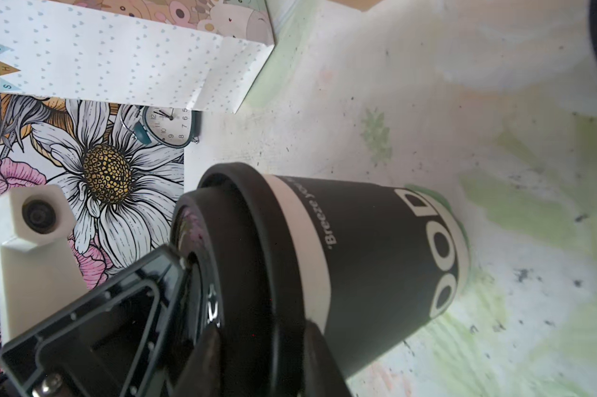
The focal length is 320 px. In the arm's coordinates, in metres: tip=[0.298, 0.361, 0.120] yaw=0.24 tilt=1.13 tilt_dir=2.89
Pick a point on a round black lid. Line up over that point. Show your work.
Round black lid: pixel (247, 251)
Where the gripper would land: (357, 307)
Offset right in the picture: about -0.006 m
Offset up in the picture: about 0.023 m
Picture right, in the arm's axes = (cos(yaw), sin(yaw)) = (cos(0.24), sin(0.24)) = (0.971, 0.238)
Picture up, in the arm's axes = (-sin(yaw), cos(yaw)) = (-0.238, 0.971)
Move = offset right * picture right + offset up * picture up = -0.006 * (0.971, 0.238) + 0.023 * (-0.238, 0.971) = (-0.011, 0.021) m
Goal = tip + move = (0.298, 0.361) + (-0.011, 0.021) = (0.287, 0.382) m
Distance to move = sqrt((-0.011)^2 + 0.021^2) = 0.024 m
Lined up before moving (within 0.02 m)? 0.024 >= 0.02, so no
